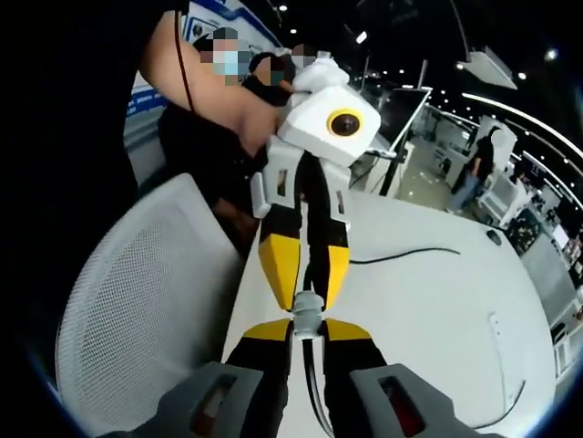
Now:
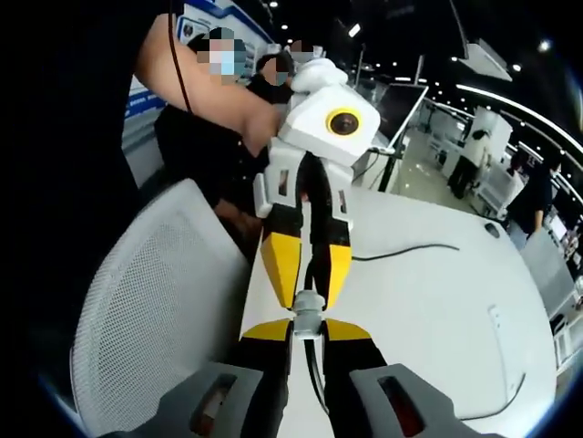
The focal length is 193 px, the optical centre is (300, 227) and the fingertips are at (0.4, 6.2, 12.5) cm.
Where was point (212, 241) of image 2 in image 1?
[207, 237]
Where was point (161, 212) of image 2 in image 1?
[156, 204]
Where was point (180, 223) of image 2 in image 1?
[175, 217]
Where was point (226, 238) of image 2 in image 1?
[221, 235]
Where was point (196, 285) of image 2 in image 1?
[188, 280]
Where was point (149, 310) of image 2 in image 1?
[139, 303]
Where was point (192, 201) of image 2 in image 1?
[188, 195]
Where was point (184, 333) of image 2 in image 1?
[173, 328]
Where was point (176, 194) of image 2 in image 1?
[172, 188]
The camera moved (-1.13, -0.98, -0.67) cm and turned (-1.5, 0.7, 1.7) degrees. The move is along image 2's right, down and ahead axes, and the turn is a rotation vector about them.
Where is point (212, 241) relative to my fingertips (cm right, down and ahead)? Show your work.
Match in image 1: (207, 237)
Lens distortion: small
With the camera's turn undone = (207, 237) rotated by (1.5, -0.7, -1.7) degrees = (204, 235)
Shift in x = 204 - 212 = -8 px, too small to triangulate
Estimated depth: about 31.6 cm
Right of the camera: about -15.5 cm
Down from the camera: about 2.5 cm
Offset = (right, down, depth) - fingertips = (-15.5, 2.5, 31.6) - (0.4, 6.2, 12.5) = (-15.9, -3.7, 19.1) cm
Between the fingers? no
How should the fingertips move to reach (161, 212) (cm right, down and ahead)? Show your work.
Match in image 1: (156, 204)
Lens distortion: too large to triangulate
Estimated depth: about 21.9 cm
Right of the camera: about -19.4 cm
Down from the camera: about -2.1 cm
Offset = (right, down, depth) - fingertips = (-19.4, -2.1, 21.9) - (0.4, 6.2, 12.5) = (-19.8, -8.3, 9.4) cm
Between the fingers? no
